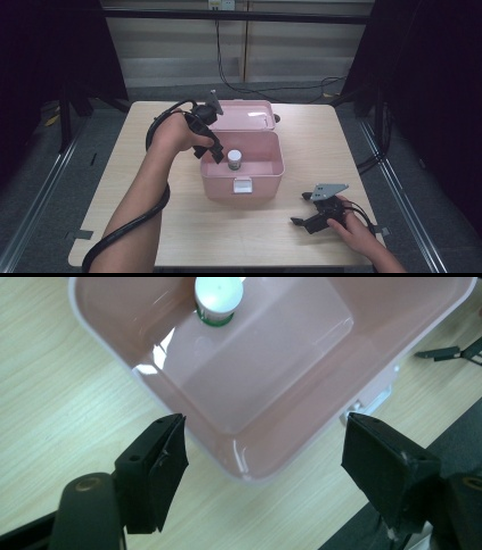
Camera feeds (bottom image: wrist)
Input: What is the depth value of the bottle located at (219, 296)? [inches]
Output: approx. 7.9 inches
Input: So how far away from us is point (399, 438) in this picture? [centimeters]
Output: approx. 7.7 centimeters
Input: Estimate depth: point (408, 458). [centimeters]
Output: approx. 6.6 centimeters
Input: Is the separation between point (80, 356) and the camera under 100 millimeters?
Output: no
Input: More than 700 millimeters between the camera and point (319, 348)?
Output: no
